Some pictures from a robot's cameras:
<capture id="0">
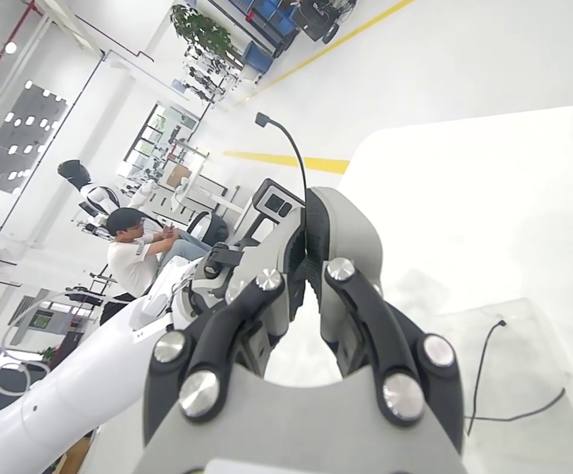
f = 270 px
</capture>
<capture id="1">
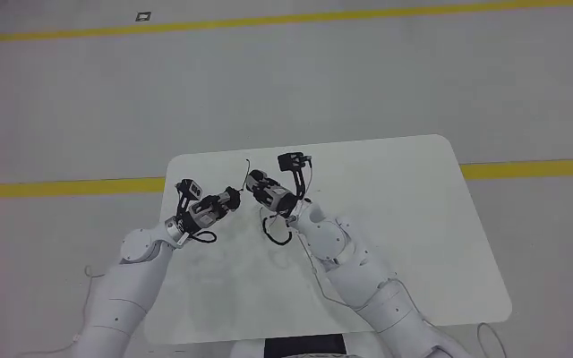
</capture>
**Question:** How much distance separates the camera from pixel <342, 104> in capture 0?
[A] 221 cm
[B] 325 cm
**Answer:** [A] 221 cm

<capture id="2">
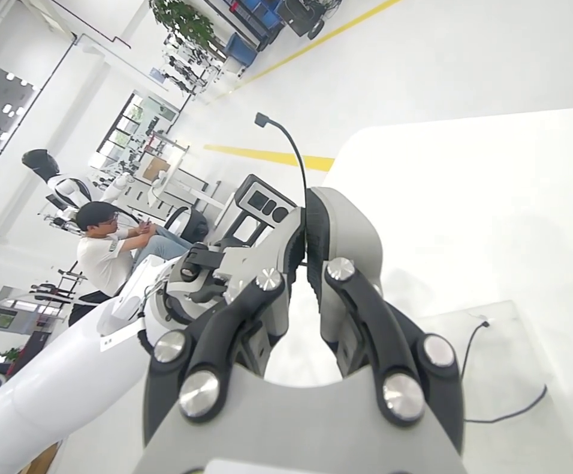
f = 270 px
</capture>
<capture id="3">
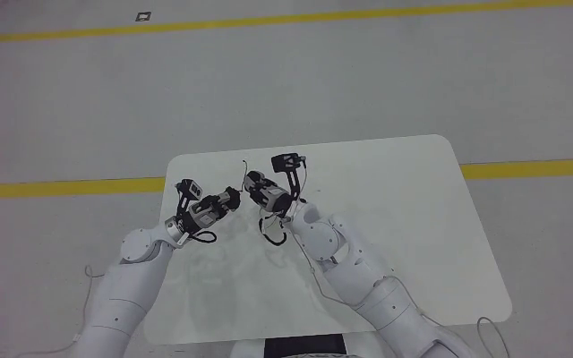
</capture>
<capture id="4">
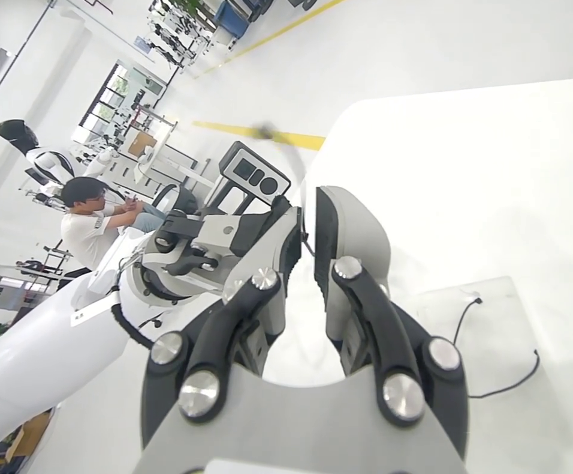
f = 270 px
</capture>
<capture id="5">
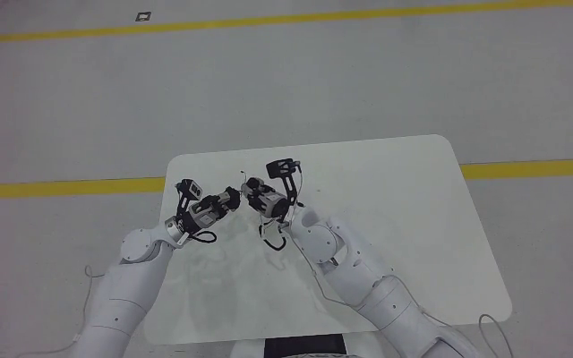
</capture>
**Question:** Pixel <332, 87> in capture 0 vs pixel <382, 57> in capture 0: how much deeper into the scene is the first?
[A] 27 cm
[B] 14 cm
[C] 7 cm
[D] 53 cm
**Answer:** [D] 53 cm

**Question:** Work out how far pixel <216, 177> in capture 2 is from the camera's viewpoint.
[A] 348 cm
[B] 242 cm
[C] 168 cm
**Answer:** [A] 348 cm

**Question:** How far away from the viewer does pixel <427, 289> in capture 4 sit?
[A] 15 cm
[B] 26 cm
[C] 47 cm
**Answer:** [B] 26 cm

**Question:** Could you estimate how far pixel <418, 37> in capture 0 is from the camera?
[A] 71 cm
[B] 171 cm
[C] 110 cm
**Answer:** [B] 171 cm

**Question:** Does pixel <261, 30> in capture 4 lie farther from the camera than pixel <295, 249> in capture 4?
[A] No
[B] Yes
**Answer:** [B] Yes

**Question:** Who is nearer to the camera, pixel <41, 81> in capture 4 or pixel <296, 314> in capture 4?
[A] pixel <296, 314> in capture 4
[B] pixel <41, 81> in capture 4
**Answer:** [A] pixel <296, 314> in capture 4

